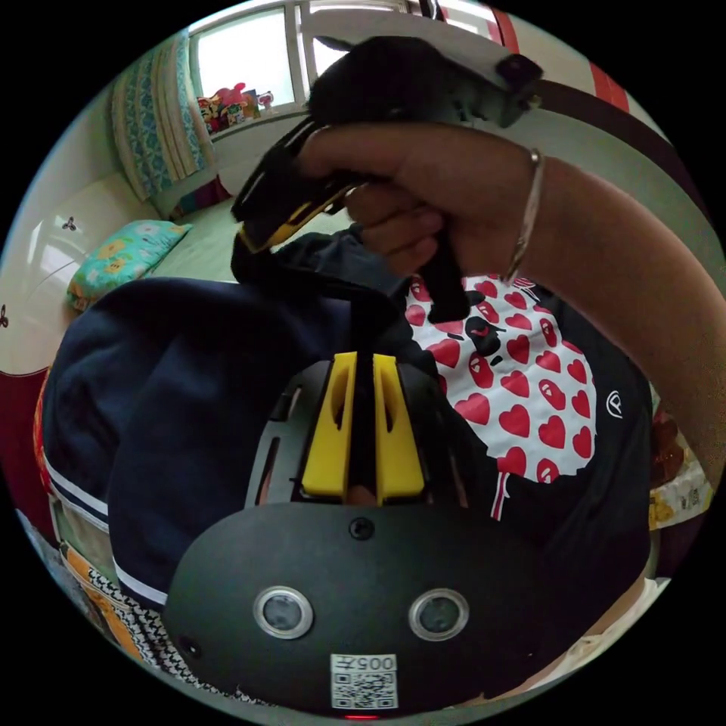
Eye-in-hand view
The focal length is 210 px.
- The point at 556,400 vs the point at 543,473: is the first one nearer the camera? Return a boolean.
- False
- Find the depth of the point at 522,416. Report lengths in metres. Tell me briefly.
- 0.194 meters or so.
- What's the range from the camera to the point at 488,437 (metres)? Answer in a sentence.
- I'd estimate 0.188 meters.
- For this image, determine the depth of the point at 480,459. Report lengths in metres. Tell me briefly.
- 0.178 meters from the camera.
- How far back is the point at 211,221 relative to the point at 487,414, as seen by the camera (metres)? Tell me briefly.
- Around 0.418 meters deeper.
- How far is the point at 543,473 to the point at 211,221 (metres)? Tell me briefly.
- Somewhere around 1.203 meters.
- Let me check the distance from the point at 522,416 to the point at 487,414. Report lengths in metres. Answer in a sentence.
- They're about 0.046 meters apart.
